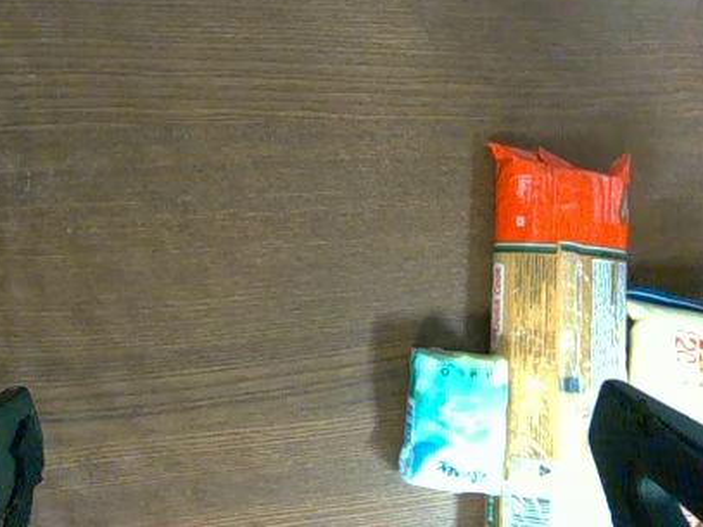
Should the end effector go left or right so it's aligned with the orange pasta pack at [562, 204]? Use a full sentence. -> In this image, the orange pasta pack sits on the gripper's right.
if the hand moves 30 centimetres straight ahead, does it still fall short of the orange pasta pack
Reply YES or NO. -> NO
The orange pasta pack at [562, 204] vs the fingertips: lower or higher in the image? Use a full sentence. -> In the image, the orange pasta pack at [562, 204] appears higher than the fingertips.
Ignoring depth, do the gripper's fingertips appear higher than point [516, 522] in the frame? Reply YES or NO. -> YES.
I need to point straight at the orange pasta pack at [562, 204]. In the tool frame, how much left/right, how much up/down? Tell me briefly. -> Go 14.4 centimetres to the right and 6.8 centimetres down.
